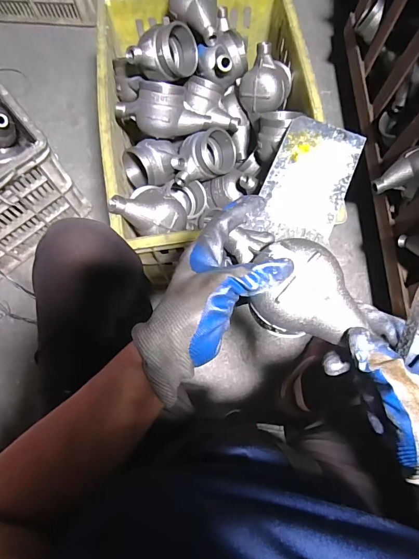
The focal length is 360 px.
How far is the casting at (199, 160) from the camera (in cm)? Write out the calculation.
Edge pixels: (172, 166), (235, 145)
True size ~ 12.1 cm
Size in pixels = sqrt((235 - 172)**2 + (166 - 145)**2) = 66 px
Depth = focal length * true size / size in pixels = 360 * 12.1 / 66 = 66.0 cm
